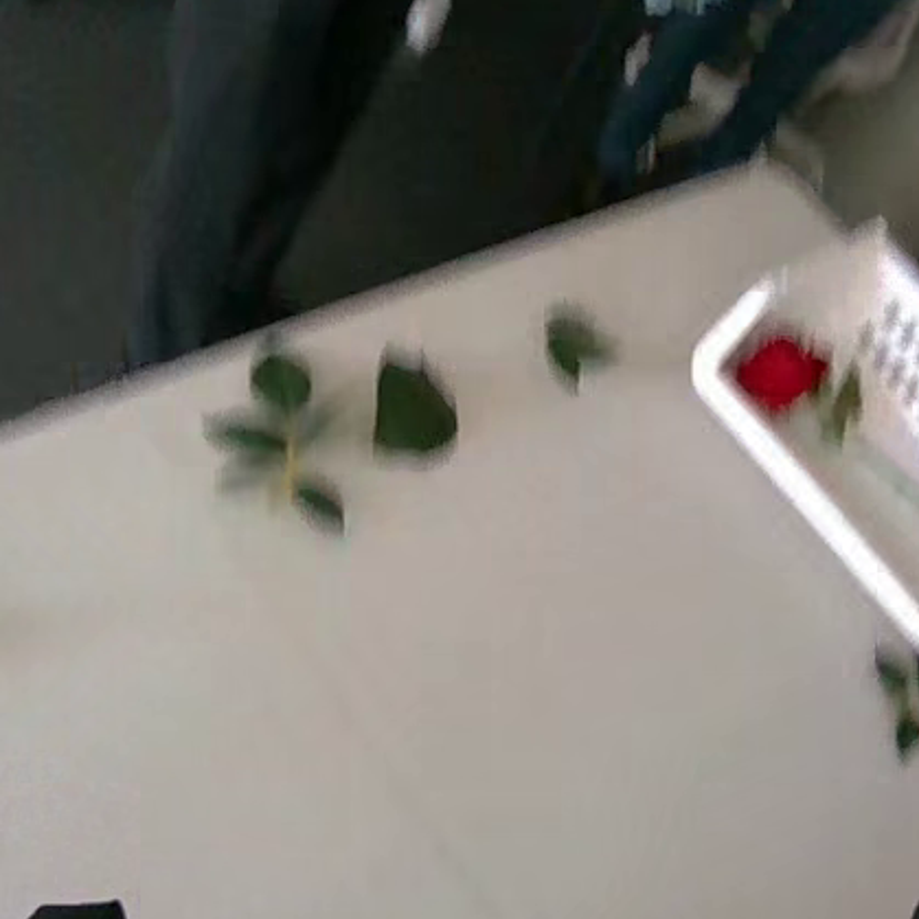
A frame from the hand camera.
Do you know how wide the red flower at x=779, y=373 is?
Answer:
6.7 centimeters
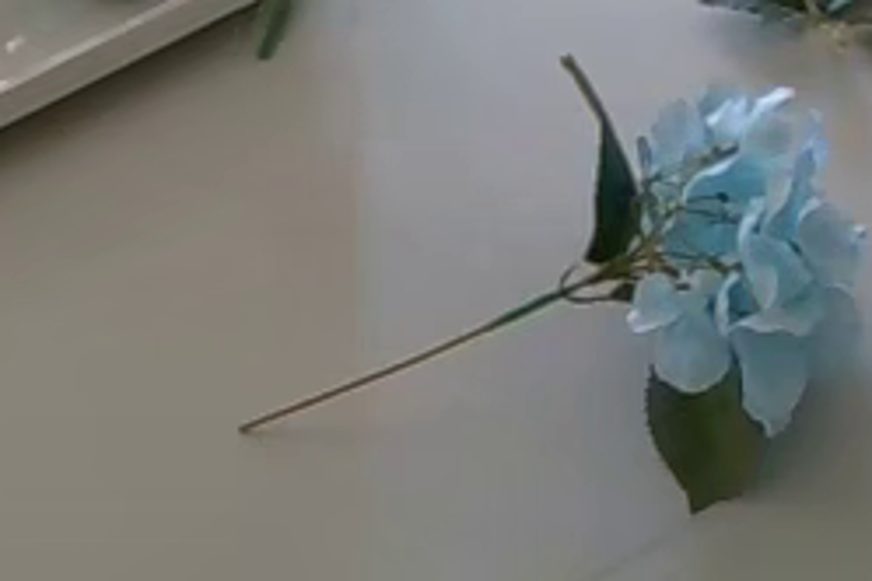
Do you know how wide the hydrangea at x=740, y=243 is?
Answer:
8.3 centimeters
